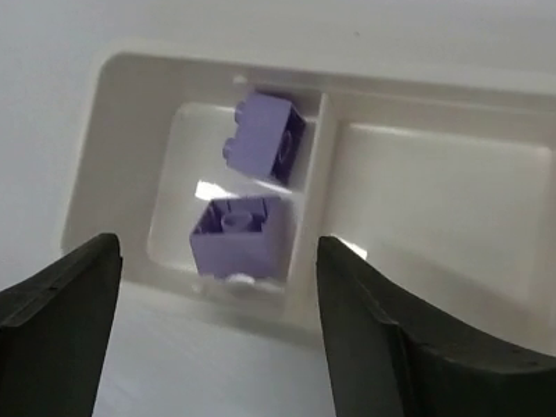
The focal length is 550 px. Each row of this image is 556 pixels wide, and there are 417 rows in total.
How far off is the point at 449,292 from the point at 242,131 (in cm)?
10.2

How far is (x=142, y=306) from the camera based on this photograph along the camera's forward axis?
25.2cm

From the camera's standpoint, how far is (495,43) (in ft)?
0.743

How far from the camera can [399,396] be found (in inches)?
2.91

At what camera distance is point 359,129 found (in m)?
0.232

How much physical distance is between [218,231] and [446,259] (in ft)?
0.297

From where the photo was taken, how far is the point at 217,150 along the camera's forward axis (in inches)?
9.71

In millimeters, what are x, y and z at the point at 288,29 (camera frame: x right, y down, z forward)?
(5, -82, 248)

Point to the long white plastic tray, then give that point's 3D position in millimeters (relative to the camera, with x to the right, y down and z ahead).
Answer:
[434,196], at (62, -5, 223)

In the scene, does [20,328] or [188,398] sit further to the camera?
[188,398]

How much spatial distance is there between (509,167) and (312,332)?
0.100 m

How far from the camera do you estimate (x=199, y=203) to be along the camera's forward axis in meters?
0.246

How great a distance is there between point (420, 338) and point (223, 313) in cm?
12.0

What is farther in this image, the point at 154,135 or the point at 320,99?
the point at 154,135

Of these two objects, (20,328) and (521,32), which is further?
(521,32)

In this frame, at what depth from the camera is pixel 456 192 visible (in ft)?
0.727

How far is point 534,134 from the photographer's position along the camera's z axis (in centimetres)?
20.4

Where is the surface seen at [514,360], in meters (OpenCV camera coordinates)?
(0.029, 0.019, 0.071)
